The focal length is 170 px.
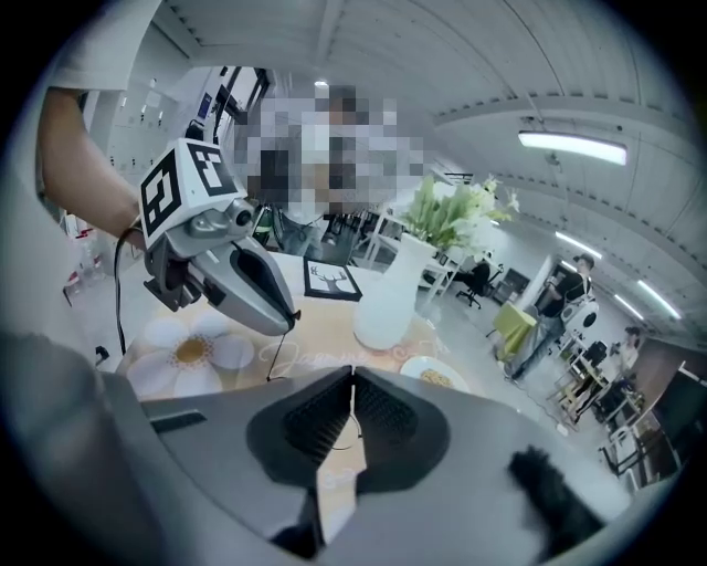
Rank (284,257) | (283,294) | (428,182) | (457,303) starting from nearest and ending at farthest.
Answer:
(283,294) < (428,182) < (284,257) < (457,303)

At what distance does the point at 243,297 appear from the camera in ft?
0.356

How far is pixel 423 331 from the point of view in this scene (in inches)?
15.93

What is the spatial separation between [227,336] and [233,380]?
0.076m

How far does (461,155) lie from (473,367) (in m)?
3.585

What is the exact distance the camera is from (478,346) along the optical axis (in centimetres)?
204.4

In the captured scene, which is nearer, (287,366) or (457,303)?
(287,366)

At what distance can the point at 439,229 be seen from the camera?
0.207 metres

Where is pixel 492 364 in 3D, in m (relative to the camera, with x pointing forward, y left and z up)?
(1.742, -1.820, -1.079)

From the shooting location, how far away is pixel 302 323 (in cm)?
29.6

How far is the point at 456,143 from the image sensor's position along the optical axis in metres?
2.156

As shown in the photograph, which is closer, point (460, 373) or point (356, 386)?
point (356, 386)

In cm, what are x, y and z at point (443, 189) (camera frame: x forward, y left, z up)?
(20.7, -12.6, 13.9)

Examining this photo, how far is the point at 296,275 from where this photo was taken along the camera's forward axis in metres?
0.434

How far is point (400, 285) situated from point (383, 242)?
185.7cm

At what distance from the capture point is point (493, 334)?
8.217 ft

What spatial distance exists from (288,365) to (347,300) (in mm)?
233

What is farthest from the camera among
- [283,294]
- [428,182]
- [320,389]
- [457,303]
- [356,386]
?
[457,303]

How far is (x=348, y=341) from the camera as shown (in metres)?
0.296

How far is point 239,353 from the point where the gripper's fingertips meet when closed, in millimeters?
188

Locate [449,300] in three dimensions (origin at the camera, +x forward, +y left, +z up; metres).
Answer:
(3.252, -1.952, -0.337)

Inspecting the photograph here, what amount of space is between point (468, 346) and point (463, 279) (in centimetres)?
198.3

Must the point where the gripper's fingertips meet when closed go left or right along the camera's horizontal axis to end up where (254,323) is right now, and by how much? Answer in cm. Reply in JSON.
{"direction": "left", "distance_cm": 7.4}

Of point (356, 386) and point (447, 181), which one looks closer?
point (356, 386)

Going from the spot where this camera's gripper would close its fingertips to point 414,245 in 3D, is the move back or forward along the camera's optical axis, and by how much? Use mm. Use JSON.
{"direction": "forward", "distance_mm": 116}

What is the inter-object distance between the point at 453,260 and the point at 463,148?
2.180 metres

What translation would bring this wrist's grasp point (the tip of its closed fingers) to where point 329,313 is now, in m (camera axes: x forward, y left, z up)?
(0.242, 0.052, -0.009)
